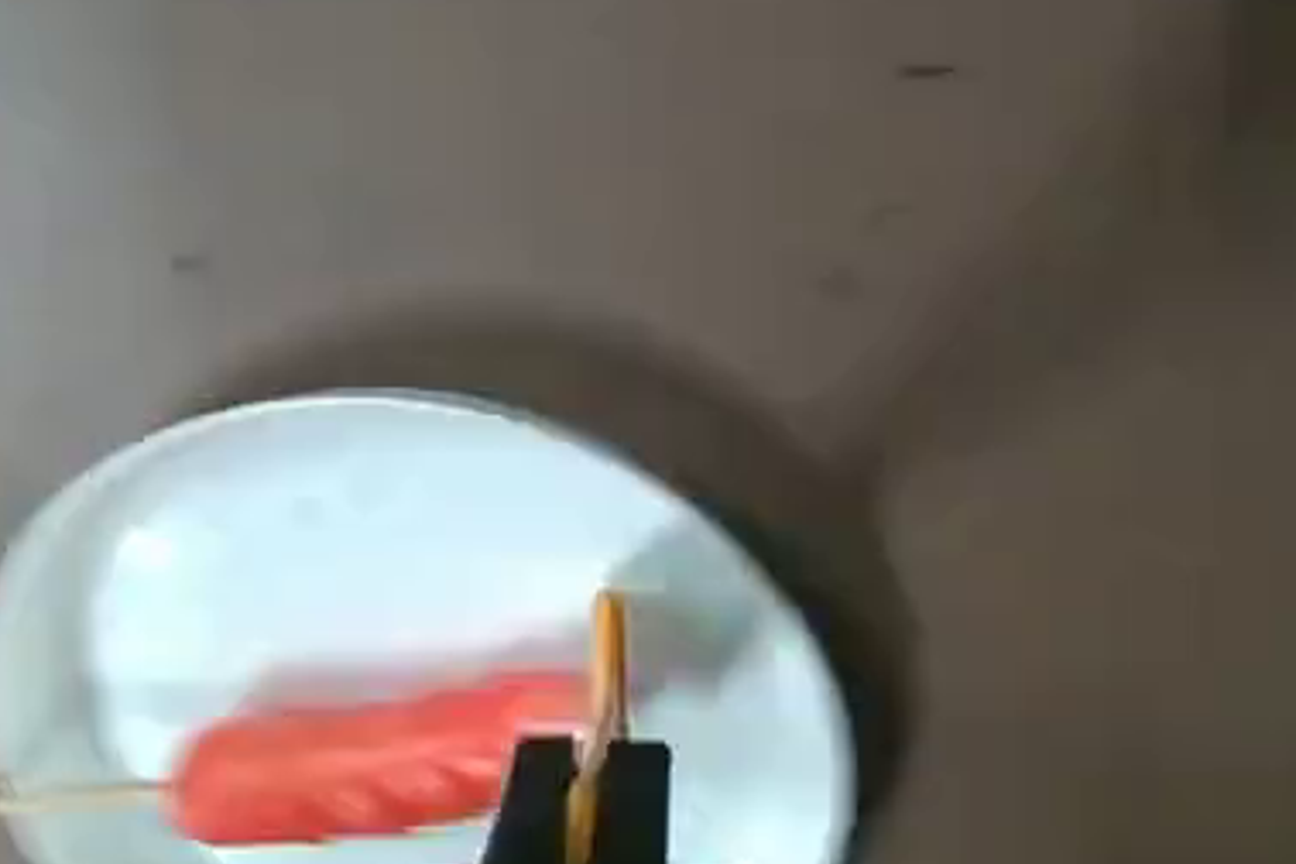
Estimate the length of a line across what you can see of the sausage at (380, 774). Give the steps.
Physical size ≈ 2.8 cm
Opposite edges: (368, 701), (391, 836)
Apparent size = sqrt((391 - 368)^2 + (836 - 701)^2) = 137 px
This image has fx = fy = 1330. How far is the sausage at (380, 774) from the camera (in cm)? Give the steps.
Distance from the camera = focal length * physical size / apparent size = 1330 * 2.8 / 137 = 27.2 cm
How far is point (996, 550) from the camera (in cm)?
26.9
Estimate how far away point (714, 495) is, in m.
0.269
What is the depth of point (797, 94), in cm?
23.3
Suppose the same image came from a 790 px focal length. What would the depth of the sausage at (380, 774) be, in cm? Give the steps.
Distance from the camera = focal length * physical size / apparent size = 790 * 2.8 / 137 = 16.1 cm
